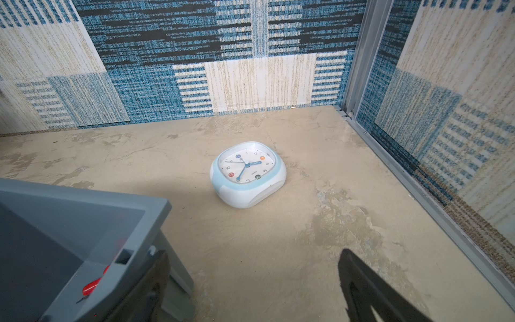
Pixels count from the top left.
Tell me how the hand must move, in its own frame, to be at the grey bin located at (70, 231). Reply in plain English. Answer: Go 162 millimeters left, 36 millimeters down and 51 millimeters forward.
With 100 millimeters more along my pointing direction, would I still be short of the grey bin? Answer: No.
